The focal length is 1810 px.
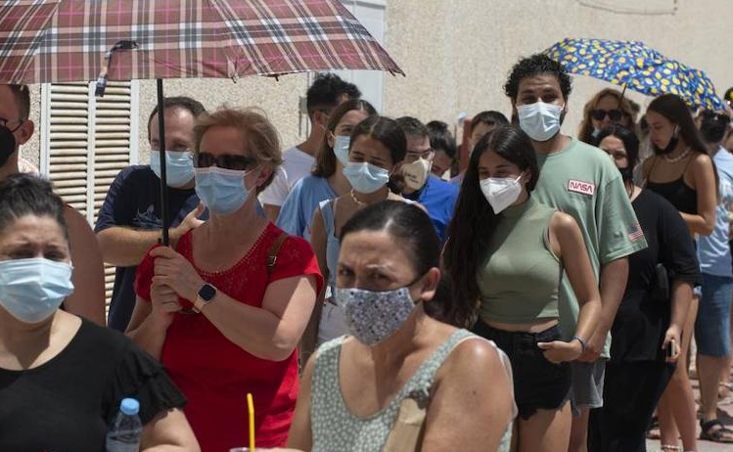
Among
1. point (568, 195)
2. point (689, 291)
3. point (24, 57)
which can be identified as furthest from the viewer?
point (689, 291)

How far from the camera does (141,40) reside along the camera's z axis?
501 centimetres

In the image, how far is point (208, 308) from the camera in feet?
16.0

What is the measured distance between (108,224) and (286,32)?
60.5 inches

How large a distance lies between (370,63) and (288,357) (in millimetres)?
942

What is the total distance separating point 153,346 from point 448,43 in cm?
1123

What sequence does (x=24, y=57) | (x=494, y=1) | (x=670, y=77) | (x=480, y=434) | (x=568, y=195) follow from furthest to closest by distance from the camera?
(x=494, y=1) → (x=670, y=77) → (x=568, y=195) → (x=24, y=57) → (x=480, y=434)

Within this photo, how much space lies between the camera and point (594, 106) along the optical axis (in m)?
10.2

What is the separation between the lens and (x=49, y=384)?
3.62 metres

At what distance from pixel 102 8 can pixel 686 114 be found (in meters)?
5.35

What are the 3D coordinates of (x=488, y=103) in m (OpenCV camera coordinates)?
(1.16, -1.17, 17.23)

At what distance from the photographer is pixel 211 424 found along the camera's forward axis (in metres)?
4.98

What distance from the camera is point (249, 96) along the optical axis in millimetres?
12017

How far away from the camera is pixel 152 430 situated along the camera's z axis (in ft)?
12.2

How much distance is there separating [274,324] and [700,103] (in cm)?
679

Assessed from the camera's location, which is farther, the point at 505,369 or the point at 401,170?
the point at 401,170

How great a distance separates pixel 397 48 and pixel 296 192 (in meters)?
7.41

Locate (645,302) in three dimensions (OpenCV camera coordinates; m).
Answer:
(1.25, 0.34, 8.15)

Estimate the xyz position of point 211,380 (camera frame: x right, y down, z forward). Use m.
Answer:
(-0.43, 0.43, 5.00)

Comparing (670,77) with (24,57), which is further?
(670,77)

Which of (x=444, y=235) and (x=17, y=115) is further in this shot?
(x=444, y=235)

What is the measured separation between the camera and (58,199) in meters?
3.92

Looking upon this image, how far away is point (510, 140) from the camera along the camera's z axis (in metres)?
6.29
